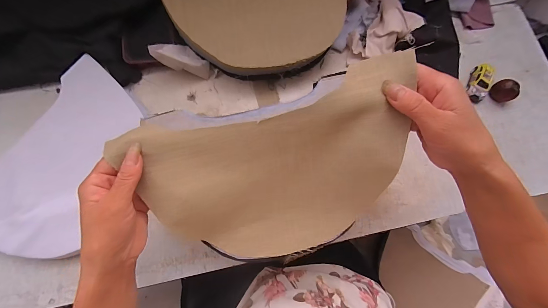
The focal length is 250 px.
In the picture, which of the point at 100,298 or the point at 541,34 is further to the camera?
the point at 541,34

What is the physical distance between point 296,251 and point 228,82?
279 millimetres

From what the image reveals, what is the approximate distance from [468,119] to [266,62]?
0.853ft

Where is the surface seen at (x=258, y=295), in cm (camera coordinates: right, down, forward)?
(-2.5, 23.5, 41.9)

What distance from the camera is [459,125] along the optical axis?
20.8 centimetres

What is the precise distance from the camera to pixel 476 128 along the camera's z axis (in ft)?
0.686

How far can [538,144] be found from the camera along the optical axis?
1.297ft

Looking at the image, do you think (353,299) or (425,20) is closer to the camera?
(353,299)

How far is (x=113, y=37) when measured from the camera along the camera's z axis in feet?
1.278

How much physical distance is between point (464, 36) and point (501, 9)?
0.121 metres

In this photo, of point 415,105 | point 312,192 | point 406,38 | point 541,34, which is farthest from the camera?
point 541,34

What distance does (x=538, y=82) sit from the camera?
43.0cm

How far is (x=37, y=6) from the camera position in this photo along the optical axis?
0.393 meters

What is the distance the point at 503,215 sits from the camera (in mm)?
226

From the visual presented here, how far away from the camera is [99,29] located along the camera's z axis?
15.28 inches

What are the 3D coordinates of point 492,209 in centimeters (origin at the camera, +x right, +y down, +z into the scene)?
(20.1, 5.1, 23.1)

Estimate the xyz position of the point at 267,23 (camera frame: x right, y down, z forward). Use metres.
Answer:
(-0.009, -0.201, 0.390)

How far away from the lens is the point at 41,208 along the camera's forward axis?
34.0 centimetres

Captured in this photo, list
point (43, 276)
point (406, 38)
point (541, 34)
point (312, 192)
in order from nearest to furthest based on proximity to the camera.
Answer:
point (312, 192) → point (43, 276) → point (406, 38) → point (541, 34)

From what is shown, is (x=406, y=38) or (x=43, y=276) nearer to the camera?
(x=43, y=276)

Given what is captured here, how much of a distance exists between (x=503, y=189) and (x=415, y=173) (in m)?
0.171

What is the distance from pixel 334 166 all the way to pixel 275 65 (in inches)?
7.48

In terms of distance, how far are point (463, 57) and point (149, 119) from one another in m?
0.515
